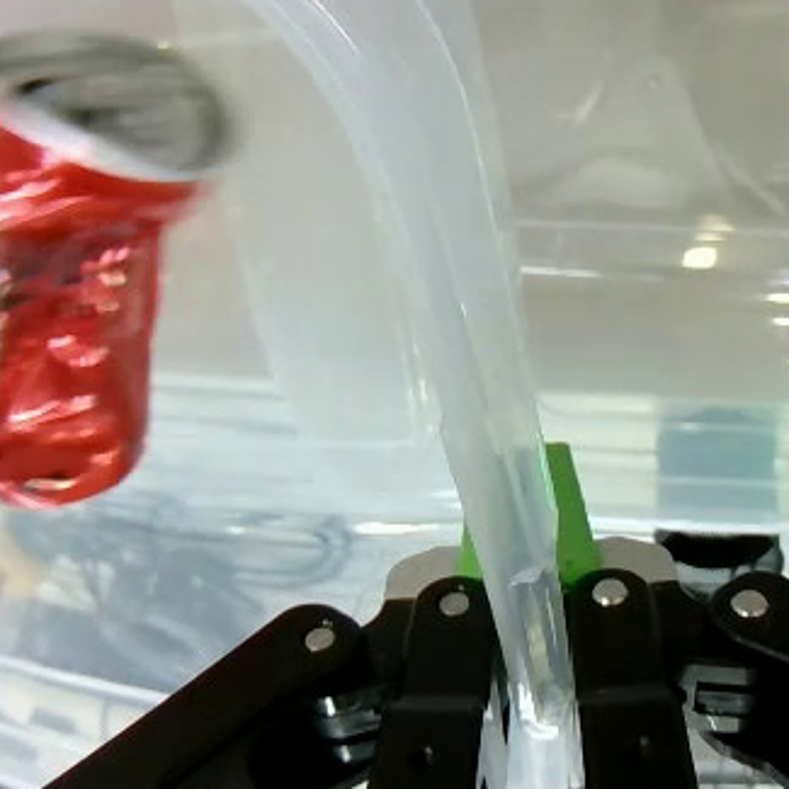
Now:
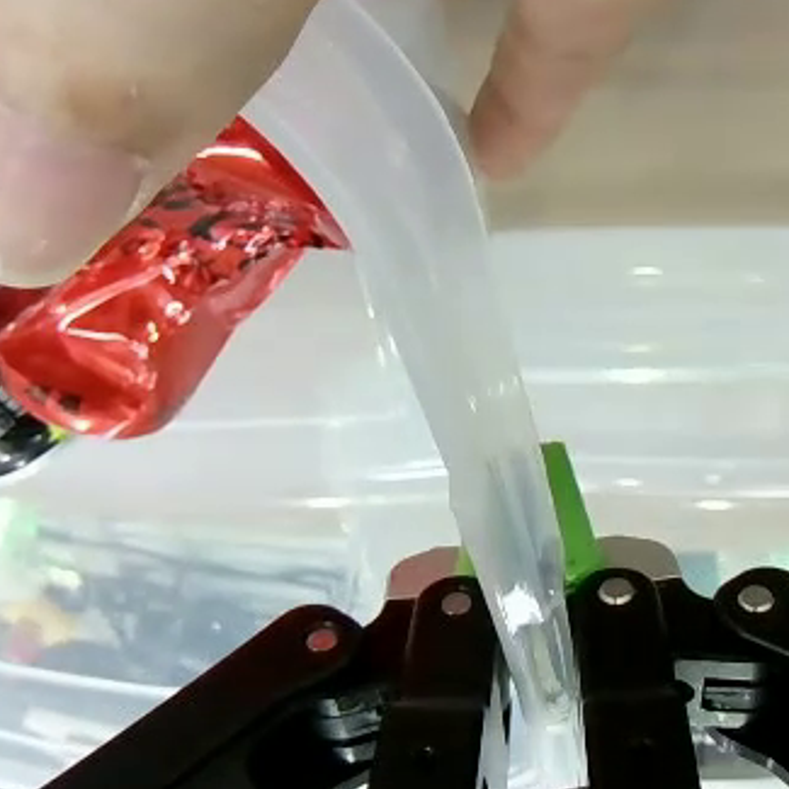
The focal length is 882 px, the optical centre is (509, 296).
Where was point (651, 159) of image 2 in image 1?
out of view
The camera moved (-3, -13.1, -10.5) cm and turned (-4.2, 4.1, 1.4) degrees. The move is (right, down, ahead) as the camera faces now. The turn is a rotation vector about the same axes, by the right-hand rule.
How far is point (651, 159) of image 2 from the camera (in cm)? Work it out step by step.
Same point in image 1: out of view, so can't triangulate
Estimated depth ≈ 31.5 cm
